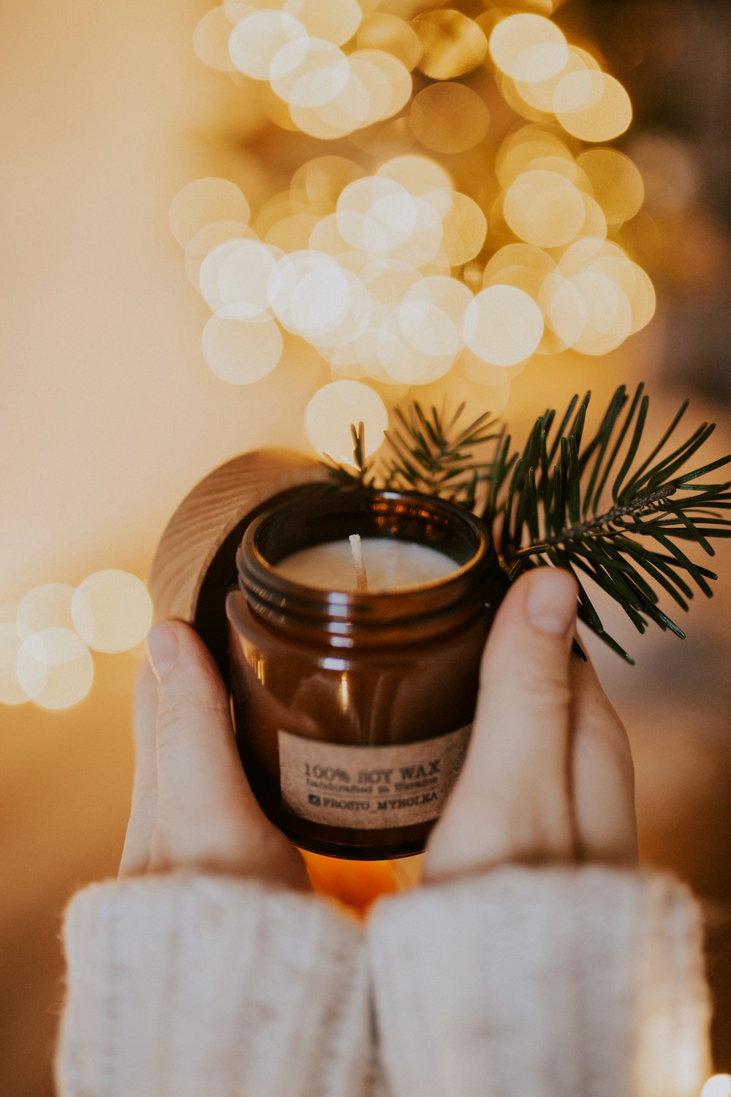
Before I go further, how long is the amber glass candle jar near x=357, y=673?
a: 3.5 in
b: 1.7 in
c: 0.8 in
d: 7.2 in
a: 3.5 in
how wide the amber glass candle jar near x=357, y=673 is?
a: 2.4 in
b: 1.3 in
a: 2.4 in
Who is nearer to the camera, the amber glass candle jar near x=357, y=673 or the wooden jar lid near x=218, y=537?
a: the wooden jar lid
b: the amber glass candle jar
b: the amber glass candle jar
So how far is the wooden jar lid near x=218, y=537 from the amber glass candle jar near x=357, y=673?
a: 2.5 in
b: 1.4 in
a: 2.5 in
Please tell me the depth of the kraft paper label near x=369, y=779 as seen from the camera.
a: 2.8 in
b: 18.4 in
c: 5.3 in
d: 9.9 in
d: 9.9 in
